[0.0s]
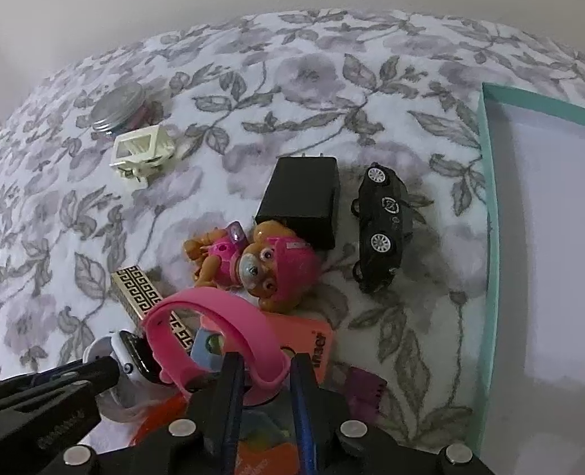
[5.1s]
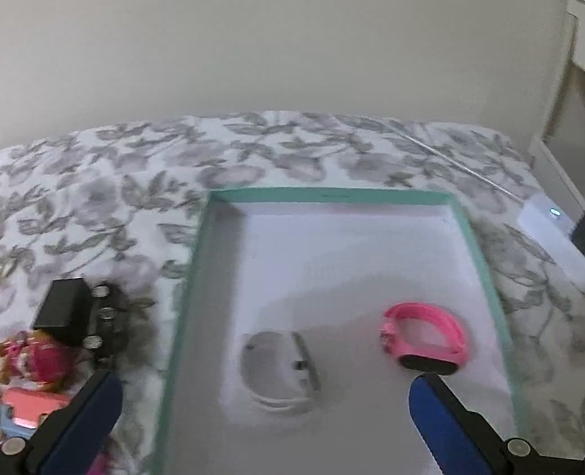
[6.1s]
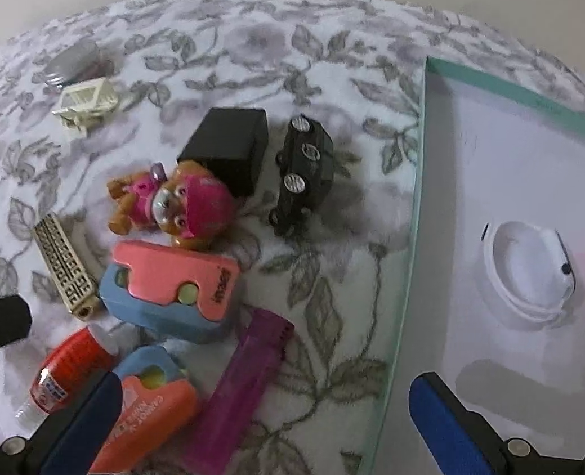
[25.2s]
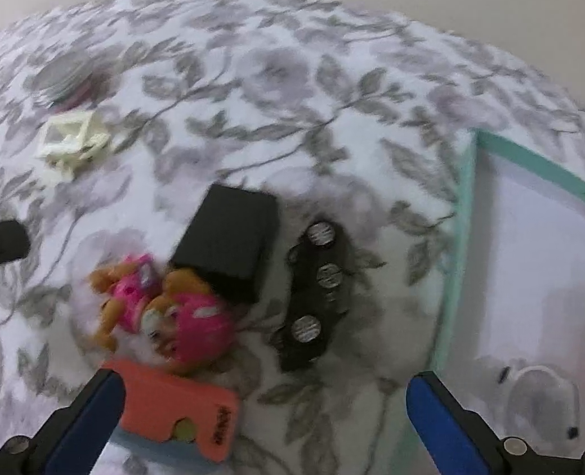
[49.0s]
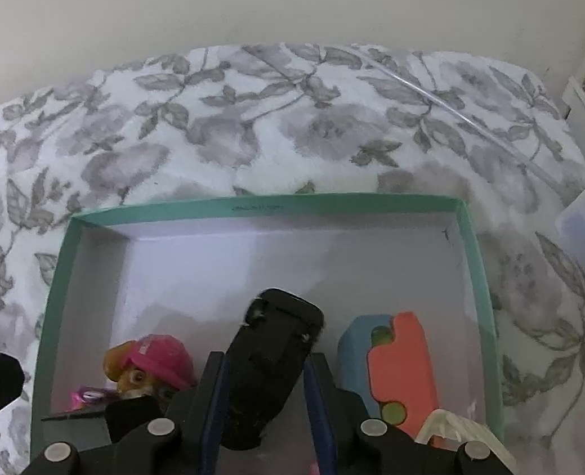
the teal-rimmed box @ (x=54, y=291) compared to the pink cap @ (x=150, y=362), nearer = pink cap
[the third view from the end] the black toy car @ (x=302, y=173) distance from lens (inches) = 6.6
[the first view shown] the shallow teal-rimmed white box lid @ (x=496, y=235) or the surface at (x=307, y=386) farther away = shallow teal-rimmed white box lid @ (x=496, y=235)
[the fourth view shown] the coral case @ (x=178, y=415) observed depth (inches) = 4.9
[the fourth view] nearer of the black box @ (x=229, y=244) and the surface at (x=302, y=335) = surface at (x=302, y=335)
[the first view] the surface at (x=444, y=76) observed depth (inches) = 10.6
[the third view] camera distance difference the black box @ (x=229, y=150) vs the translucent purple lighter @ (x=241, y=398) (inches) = 1.8
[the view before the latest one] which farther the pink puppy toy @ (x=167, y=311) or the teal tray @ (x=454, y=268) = teal tray
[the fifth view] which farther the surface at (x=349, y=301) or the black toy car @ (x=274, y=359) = surface at (x=349, y=301)
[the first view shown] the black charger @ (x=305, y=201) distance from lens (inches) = 7.3
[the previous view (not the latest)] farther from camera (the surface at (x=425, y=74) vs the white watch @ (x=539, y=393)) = surface at (x=425, y=74)
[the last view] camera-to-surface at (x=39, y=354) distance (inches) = 5.4
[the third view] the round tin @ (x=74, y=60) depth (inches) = 10.7
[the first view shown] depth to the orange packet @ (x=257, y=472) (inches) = 4.8
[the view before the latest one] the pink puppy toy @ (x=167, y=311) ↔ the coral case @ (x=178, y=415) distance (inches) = 1.8
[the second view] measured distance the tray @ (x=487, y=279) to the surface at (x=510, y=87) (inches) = 14.8
